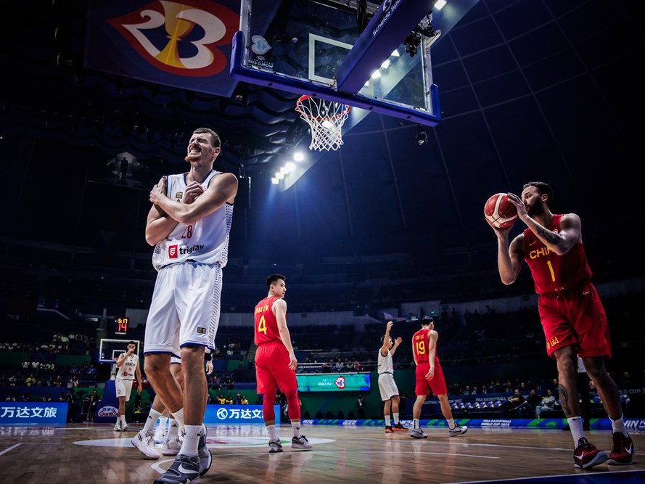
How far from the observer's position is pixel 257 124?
1578 cm

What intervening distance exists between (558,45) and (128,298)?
27.8m

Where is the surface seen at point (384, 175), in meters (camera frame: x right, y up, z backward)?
(3.37, 3.61, -24.90)

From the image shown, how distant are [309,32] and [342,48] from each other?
0.68 m

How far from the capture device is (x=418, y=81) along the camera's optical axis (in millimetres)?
8528

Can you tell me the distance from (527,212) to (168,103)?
1296cm

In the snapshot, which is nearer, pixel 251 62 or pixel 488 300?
pixel 251 62

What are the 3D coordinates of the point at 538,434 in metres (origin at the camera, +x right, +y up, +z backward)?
(4.08, -3.63, -8.61)

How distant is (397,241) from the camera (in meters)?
28.8

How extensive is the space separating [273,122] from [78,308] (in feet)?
70.6

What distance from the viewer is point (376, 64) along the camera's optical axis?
7.13 metres

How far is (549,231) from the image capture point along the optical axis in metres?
3.66

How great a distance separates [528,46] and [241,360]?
21127 millimetres

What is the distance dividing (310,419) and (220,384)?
5162 mm

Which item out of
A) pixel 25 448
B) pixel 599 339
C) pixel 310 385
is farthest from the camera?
pixel 310 385

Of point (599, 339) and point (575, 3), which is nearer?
point (599, 339)

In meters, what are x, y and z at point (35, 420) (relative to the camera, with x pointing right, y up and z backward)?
(-9.94, -6.17, -15.73)

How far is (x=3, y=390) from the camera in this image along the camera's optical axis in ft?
60.5

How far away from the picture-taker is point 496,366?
21567 millimetres

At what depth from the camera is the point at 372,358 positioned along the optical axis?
26.1m

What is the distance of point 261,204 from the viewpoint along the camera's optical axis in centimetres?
2588

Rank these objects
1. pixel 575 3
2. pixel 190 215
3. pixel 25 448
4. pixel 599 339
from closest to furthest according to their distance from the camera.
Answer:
pixel 190 215 < pixel 599 339 < pixel 25 448 < pixel 575 3

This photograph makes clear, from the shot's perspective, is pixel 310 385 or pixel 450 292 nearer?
pixel 310 385
